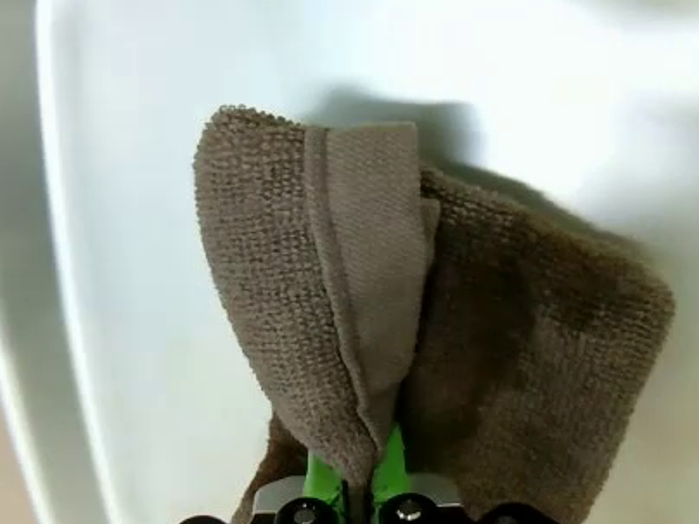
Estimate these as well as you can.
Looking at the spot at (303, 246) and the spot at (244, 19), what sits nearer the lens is the spot at (303, 246).
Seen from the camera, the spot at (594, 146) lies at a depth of 12.9 cm.
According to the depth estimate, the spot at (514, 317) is 12.9 cm from the camera.
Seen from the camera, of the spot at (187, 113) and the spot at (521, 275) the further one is the spot at (187, 113).
